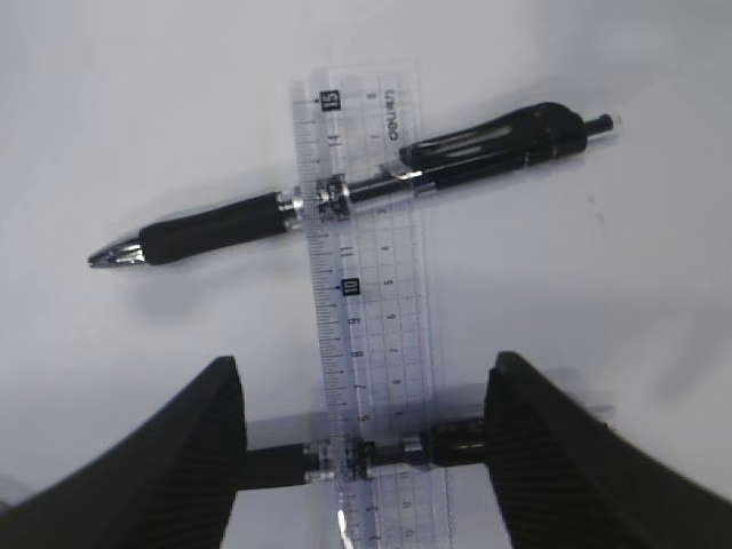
Lining the jaws up with the ruler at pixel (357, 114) requires a translation of 0.0 centimeters left and 4.4 centimeters up.
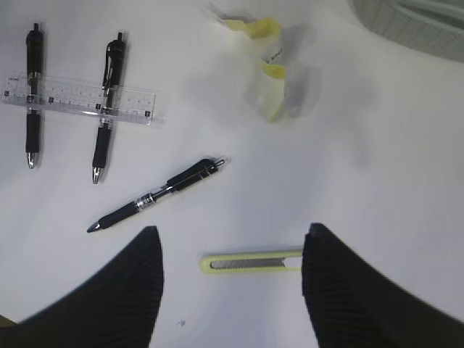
Lining the jaws up with the black pen at pixel (34, 40) requires a translation of 19.1 centimeters left and 3.3 centimeters up.
